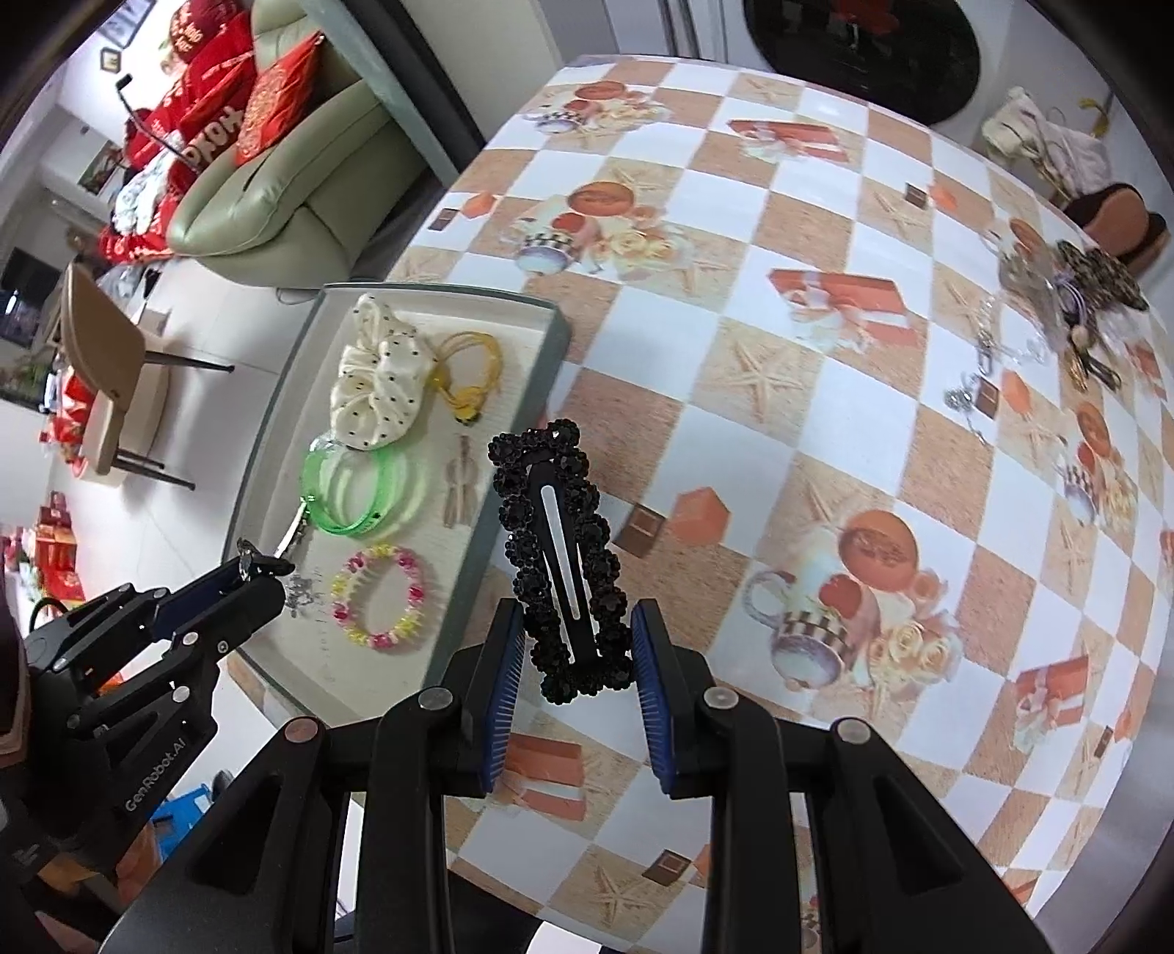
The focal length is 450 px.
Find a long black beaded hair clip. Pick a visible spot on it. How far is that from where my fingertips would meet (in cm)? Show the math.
Where the fingertips would meet: pixel (579, 626), depth ≈ 12.9 cm
Long black beaded hair clip: pixel (536, 459), depth ≈ 12.9 cm
Ahead = object depth - fingertip depth = 12.9 - 12.9 = 0.0 cm
Right of the fingertips ≈ -1.2 cm
Down from the fingertips ≈ -4.9 cm
Distance = sqrt(ahead^2 + right^2 + down^2) = sqrt(0.0^2 + (-1.2)^2 + (-4.9)^2) = 5.0 cm
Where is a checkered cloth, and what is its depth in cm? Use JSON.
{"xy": [690, 379], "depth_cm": 24.3}
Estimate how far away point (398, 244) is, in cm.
106.3
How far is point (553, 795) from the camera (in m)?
0.22
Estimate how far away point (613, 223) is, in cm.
27.3
